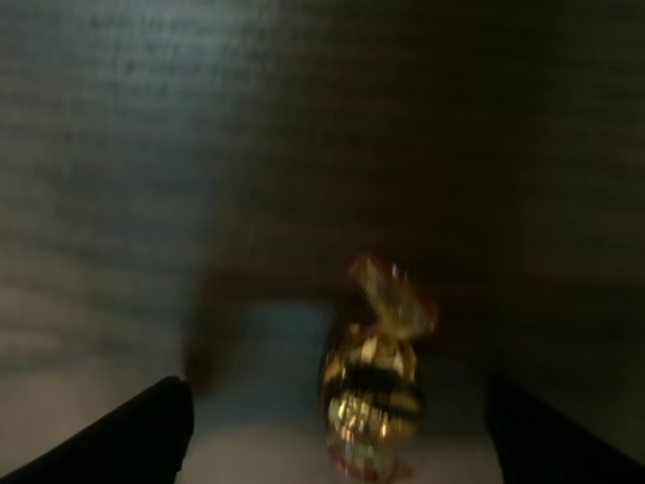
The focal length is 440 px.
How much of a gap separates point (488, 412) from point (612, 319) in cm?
3.1

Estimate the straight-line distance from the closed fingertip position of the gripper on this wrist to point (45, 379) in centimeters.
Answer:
6.9

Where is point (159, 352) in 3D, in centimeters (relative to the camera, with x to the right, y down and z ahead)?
(-3.5, 2.4, 9.8)

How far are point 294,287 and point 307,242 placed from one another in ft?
0.033

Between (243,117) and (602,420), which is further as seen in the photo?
(602,420)

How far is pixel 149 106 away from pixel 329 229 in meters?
0.037

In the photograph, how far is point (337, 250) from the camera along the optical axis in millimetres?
85

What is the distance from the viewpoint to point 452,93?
0.237ft

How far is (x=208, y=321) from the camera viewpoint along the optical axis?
9.3 centimetres

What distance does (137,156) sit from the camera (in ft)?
0.261

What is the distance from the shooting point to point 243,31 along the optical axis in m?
0.070

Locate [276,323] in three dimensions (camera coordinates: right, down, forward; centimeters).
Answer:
(-0.9, 1.7, 9.2)

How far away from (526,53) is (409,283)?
0.045 metres

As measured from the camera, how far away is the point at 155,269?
8.9 cm

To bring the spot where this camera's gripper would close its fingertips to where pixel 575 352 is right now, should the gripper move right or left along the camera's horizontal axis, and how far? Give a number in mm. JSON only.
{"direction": "right", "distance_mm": 48}

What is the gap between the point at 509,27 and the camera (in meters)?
0.067

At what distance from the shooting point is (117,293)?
9.2 centimetres

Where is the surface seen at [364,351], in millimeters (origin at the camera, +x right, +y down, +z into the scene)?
(8, 22, 86)

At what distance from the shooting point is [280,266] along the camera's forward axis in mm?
87

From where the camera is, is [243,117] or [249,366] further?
[249,366]

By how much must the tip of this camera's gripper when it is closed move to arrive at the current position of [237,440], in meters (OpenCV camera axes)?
(-0.026, 0.016, 0.008)

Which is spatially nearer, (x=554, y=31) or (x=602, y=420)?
(x=554, y=31)

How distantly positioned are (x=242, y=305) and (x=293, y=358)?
1.6 centimetres
